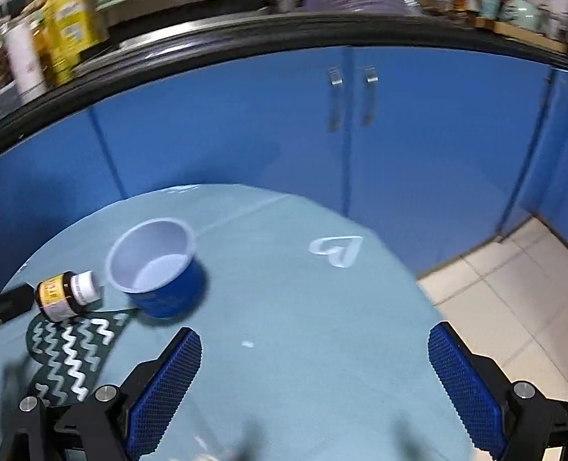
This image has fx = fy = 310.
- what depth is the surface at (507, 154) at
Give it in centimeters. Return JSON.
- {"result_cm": 72.6}
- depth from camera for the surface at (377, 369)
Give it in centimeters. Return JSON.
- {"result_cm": 20.7}
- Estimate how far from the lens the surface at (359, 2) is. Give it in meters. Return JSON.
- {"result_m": 0.508}
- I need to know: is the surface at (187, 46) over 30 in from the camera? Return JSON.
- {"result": false}
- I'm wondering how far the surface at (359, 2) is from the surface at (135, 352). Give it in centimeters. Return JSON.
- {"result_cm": 69.9}
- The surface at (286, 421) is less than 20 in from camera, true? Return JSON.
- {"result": true}
